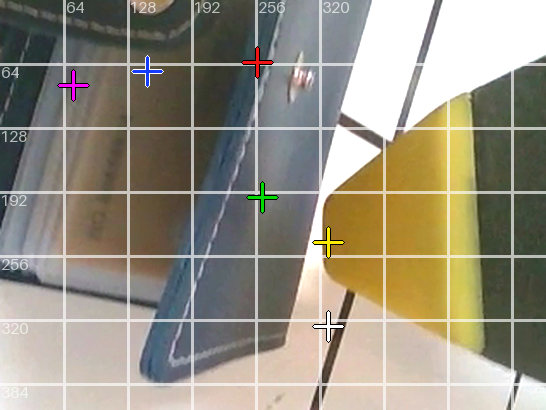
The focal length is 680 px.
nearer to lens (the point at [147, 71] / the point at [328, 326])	the point at [147, 71]
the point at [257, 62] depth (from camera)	92 mm
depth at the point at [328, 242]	127 mm
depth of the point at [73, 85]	117 mm
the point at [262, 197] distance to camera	107 mm
